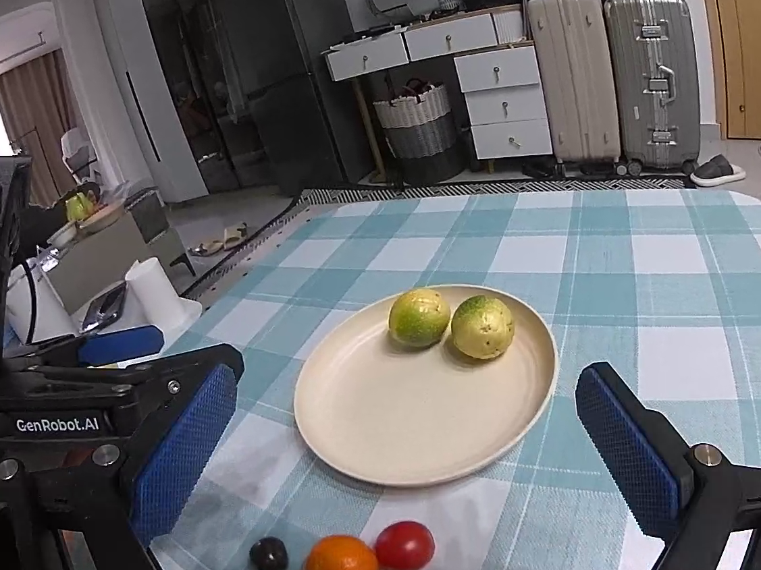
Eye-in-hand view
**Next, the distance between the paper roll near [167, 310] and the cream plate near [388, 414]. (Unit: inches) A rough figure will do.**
21 inches

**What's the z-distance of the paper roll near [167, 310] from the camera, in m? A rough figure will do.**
0.64 metres

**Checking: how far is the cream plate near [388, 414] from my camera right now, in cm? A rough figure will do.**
29 centimetres

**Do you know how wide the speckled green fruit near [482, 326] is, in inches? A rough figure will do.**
2 inches

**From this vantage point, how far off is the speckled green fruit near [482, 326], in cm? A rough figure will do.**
29 centimetres

